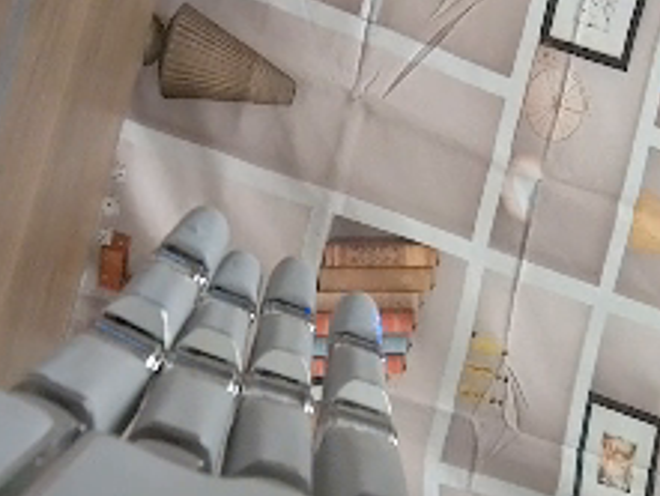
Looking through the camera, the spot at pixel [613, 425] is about 65.1 cm away.
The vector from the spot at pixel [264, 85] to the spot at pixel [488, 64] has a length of 21.4 cm.
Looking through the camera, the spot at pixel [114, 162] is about 58.0 cm away.
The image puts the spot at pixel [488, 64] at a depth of 64.8 cm.
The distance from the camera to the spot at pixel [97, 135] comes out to 49.5 cm.
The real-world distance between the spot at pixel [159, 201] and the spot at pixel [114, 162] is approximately 4.8 cm.
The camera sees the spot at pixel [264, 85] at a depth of 60.9 cm.
